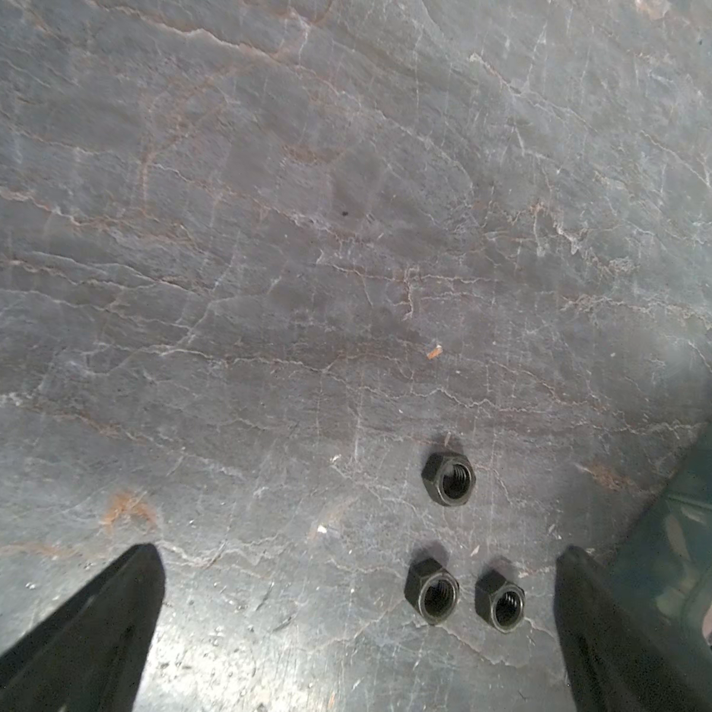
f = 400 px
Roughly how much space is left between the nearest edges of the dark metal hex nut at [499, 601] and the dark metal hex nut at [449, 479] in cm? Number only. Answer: 4.3
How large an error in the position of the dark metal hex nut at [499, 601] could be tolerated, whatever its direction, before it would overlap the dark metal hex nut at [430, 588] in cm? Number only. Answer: 1.9
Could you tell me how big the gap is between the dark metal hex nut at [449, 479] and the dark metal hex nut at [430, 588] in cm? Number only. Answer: 2.5
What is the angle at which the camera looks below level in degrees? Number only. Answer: 69
